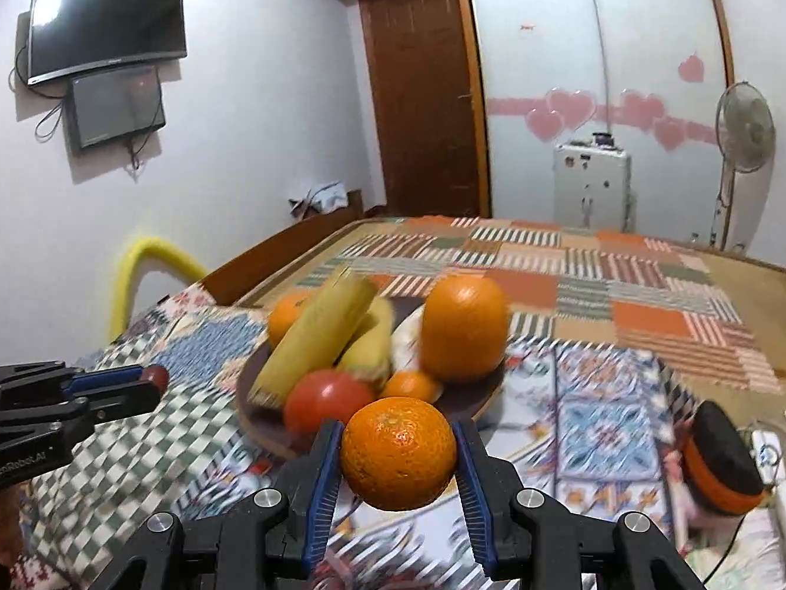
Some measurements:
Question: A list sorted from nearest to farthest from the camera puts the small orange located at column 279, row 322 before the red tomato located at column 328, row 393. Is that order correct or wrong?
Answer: wrong

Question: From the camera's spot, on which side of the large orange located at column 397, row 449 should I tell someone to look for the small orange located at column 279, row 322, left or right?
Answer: left

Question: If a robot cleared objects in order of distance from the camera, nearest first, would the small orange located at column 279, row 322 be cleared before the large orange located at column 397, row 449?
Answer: no

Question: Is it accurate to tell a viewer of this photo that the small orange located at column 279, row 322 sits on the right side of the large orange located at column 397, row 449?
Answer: no

